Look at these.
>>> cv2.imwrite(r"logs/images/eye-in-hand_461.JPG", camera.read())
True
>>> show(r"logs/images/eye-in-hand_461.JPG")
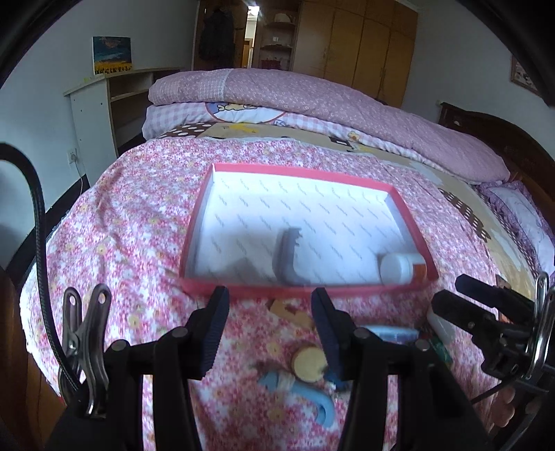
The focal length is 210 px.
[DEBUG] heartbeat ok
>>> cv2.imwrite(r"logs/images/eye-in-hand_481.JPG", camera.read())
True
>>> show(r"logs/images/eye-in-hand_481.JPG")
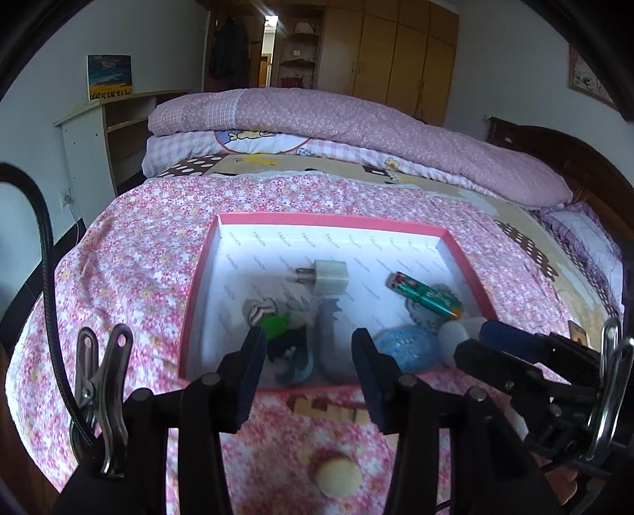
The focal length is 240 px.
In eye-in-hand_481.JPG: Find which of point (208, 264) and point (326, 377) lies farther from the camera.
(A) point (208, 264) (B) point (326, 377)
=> (A) point (208, 264)
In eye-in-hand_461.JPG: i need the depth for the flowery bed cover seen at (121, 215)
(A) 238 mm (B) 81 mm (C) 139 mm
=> (A) 238 mm
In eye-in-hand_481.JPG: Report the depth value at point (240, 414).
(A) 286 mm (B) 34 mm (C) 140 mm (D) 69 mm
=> (D) 69 mm
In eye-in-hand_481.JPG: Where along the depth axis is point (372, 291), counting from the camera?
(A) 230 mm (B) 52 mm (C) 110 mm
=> (A) 230 mm
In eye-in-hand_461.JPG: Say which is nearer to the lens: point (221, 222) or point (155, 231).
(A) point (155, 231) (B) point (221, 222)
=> (A) point (155, 231)
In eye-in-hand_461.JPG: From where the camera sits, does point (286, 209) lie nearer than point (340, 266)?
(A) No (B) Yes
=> (A) No
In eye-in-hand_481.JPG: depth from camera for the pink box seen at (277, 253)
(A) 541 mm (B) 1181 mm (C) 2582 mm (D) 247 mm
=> (D) 247 mm
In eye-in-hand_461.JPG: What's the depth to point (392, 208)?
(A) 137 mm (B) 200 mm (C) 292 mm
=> (C) 292 mm
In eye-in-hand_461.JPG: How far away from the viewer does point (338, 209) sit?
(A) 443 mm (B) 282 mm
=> (B) 282 mm
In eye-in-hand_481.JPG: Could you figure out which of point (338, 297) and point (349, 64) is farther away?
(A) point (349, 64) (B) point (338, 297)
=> (A) point (349, 64)
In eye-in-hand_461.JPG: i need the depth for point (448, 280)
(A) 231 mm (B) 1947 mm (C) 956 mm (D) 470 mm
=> (A) 231 mm
